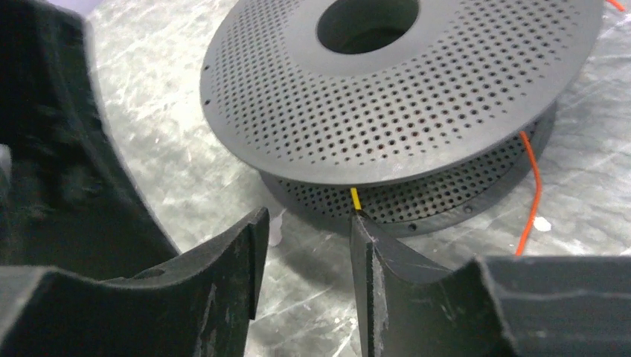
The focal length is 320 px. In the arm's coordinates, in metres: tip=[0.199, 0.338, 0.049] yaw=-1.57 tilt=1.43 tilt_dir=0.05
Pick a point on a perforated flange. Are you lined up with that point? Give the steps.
Perforated flange: pixel (377, 115)
Spot straight below the gripper: (334, 247)
Gap right in the picture: about 0.039 m
Gap up in the picture: about 0.030 m
Picture right, in the arm's axes = (cos(yaw), sin(yaw)) = (cos(-1.57), sin(-1.57)) = (0.001, -1.000)
Picture up, in the arm's axes = (-sin(yaw), cos(yaw)) = (1.000, 0.001)
Move = gap right * picture right + gap up * picture up = 0.039 * (0.001, -1.000) + 0.030 * (1.000, 0.001) = (0.030, -0.039) m
Target = tip + move = (0.199, 0.338) + (0.030, -0.039) = (0.229, 0.299) m
Length of the move = sqrt(0.030^2 + (-0.039)^2) = 0.049 m
Lined up (within 0.02 m)? 0.049 >= 0.02, so no
